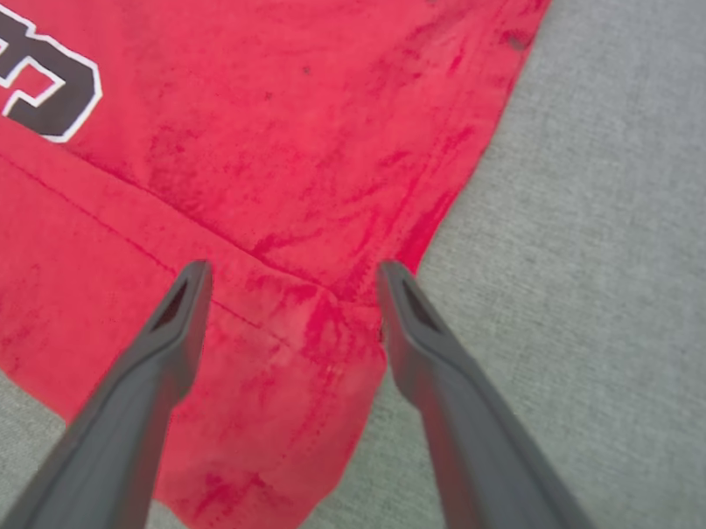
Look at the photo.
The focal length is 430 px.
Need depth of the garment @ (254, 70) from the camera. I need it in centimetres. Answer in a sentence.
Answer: From where the picture was taken, the garment @ (254, 70) is about 16.8 centimetres away.
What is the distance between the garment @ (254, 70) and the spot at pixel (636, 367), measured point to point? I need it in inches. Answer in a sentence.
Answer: The real-world distance between the garment @ (254, 70) and the spot at pixel (636, 367) is approximately 6.9 inches.
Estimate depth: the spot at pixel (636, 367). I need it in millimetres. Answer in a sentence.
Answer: The camera sees the spot at pixel (636, 367) at a depth of 158 millimetres.
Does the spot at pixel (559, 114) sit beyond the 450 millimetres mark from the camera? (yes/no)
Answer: No
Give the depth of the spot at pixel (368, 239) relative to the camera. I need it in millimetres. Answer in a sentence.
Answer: The camera sees the spot at pixel (368, 239) at a depth of 154 millimetres.
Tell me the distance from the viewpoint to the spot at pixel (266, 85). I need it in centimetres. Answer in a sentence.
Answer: Seen from the camera, the spot at pixel (266, 85) lies at a depth of 16.7 centimetres.
